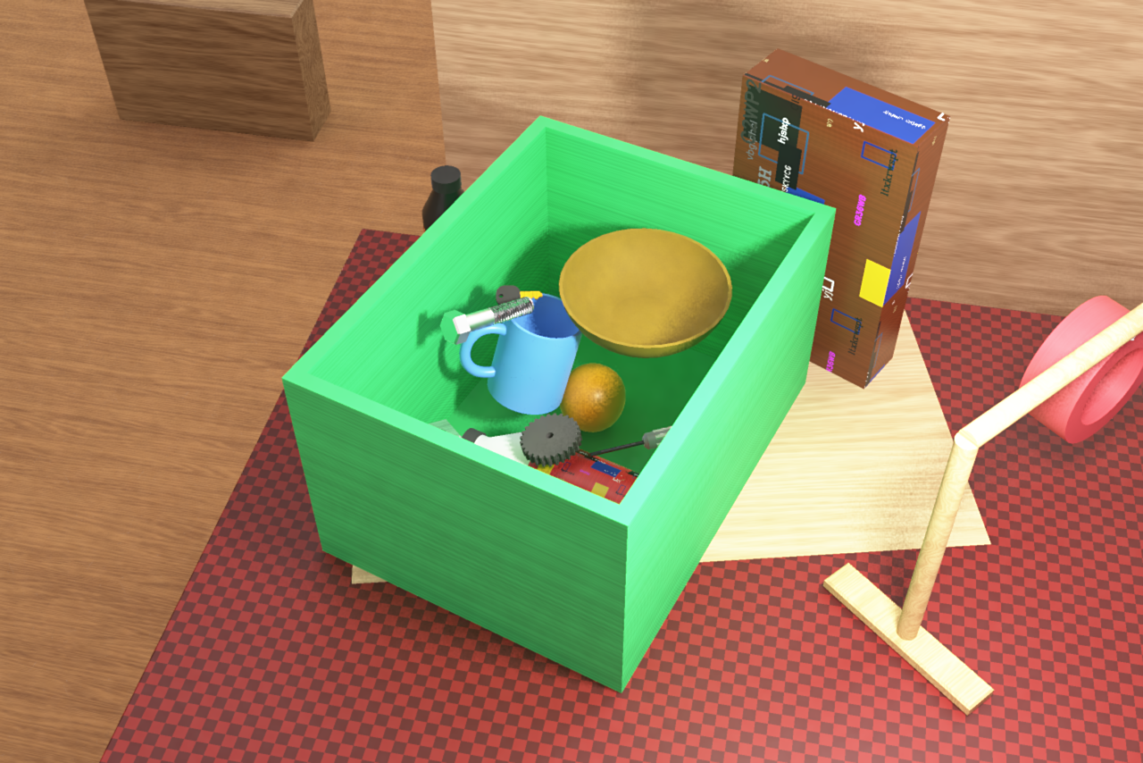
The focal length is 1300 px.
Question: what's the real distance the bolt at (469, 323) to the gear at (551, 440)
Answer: roughly 124 mm

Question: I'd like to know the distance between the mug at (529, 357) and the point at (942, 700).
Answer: I get 449 mm.

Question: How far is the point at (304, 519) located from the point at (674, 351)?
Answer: About 371 mm apart.

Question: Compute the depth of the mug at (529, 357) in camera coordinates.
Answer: About 1151 mm from the camera.

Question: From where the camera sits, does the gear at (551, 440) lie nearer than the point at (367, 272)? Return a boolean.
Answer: True

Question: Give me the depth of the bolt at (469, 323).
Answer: Close to 1107 mm.

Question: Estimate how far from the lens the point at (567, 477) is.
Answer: Approximately 1126 mm.

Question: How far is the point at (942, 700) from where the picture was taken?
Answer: It's about 1050 mm away.

